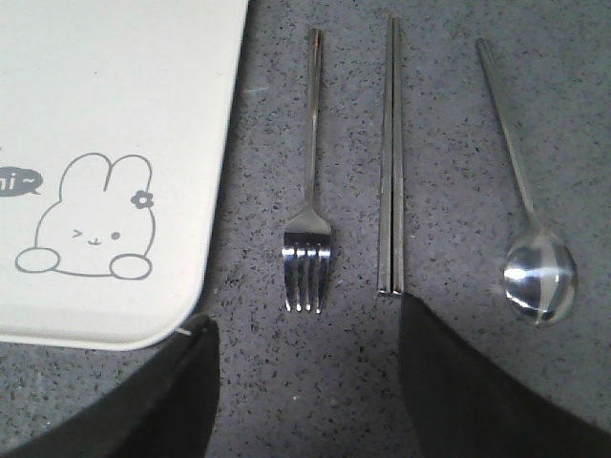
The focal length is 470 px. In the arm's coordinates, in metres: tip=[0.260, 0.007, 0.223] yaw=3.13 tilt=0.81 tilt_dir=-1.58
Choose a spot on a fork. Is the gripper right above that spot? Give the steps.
Fork: pixel (306, 250)
Spot straight below the gripper: (315, 392)
Gap right in the image: about -0.003 m
Gap up in the image: about 0.065 m
Image right, in the arm's axes = (cos(yaw), sin(yaw)) = (cos(3.13), sin(3.13)) = (-1.000, 0.012)
Image up, in the arm's axes = (-sin(yaw), cos(yaw)) = (-0.012, -1.000)
Move = gap right * image right + gap up * image up = -0.003 * (-1.000, 0.012) + 0.065 * (-0.012, -1.000) = (0.002, -0.065) m
Target = tip + move = (0.260, 0.007) + (0.002, -0.065) = (0.262, -0.058) m
Distance to move = sqrt(0.002^2 + (-0.065)^2) = 0.065 m
Lined up (within 0.02 m)? 0.065 >= 0.02, so no
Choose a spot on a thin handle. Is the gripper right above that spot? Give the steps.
Thin handle: pixel (315, 37)
Spot straight below the gripper: (315, 392)
Gap right in the image: about 0.006 m
Gap up in the image: about 0.214 m
Image right, in the arm's axes = (cos(yaw), sin(yaw)) = (cos(3.13), sin(3.13)) = (-1.000, 0.012)
Image up, in the arm's axes = (-sin(yaw), cos(yaw)) = (-0.012, -1.000)
Move = gap right * image right + gap up * image up = 0.006 * (-1.000, 0.012) + 0.214 * (-0.012, -1.000) = (-0.009, -0.214) m
Target = tip + move = (0.260, 0.007) + (-0.009, -0.214) = (0.251, -0.207) m
Distance to move = sqrt((-0.009)^2 + (-0.214)^2) = 0.214 m
Lined up (within 0.02 m)? 0.214 >= 0.02, so no
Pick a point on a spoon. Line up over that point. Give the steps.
Spoon: pixel (539, 267)
Spot straight below the gripper: (315, 392)
Gap right in the image: about 0.116 m
Gap up in the image: about 0.058 m
Image right, in the arm's axes = (cos(yaw), sin(yaw)) = (cos(3.13), sin(3.13)) = (-1.000, 0.012)
Image up, in the arm's axes = (-sin(yaw), cos(yaw)) = (-0.012, -1.000)
Move = gap right * image right + gap up * image up = 0.116 * (-1.000, 0.012) + 0.058 * (-0.012, -1.000) = (-0.117, -0.057) m
Target = tip + move = (0.260, 0.007) + (-0.117, -0.057) = (0.143, -0.050) m
Distance to move = sqrt((-0.117)^2 + (-0.057)^2) = 0.130 m
Lined up before moving (within 0.02 m)? 0.130 >= 0.02, so no
